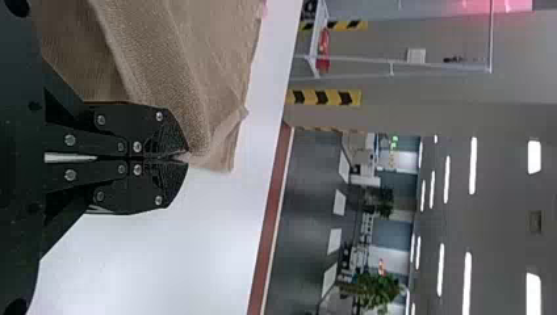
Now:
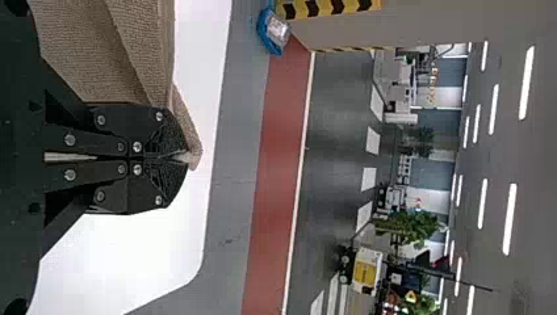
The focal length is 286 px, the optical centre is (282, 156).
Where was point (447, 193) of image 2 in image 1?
[406, 254]
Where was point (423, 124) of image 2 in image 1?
[384, 184]
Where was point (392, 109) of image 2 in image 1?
[357, 171]
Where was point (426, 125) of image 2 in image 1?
[386, 186]
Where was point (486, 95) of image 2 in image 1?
[439, 163]
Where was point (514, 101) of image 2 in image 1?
[464, 176]
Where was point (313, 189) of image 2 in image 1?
[284, 258]
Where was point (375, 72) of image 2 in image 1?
[343, 139]
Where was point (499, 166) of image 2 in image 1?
[455, 233]
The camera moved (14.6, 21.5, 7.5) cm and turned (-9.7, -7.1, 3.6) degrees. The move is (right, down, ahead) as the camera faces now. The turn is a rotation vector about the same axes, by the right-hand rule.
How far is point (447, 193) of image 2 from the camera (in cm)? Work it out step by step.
Match in image 1: (406, 254)
Lens distortion: small
With the camera's turn undone = (406, 254) rotated by (9.7, 7.1, -3.6) degrees = (449, 198)
Shift in y = 198 - 193 = 5 px, too small to triangulate
Depth by eye ≈ 1348.7 cm
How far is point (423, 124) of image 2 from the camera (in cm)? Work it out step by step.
Match in image 1: (384, 184)
Lens distortion: small
With the camera's turn undone = (384, 184) rotated by (9.7, 7.1, -3.6) degrees = (426, 128)
Shift in y = 128 - 124 = 4 px, too small to triangulate
Depth by eye ≈ 1368.3 cm
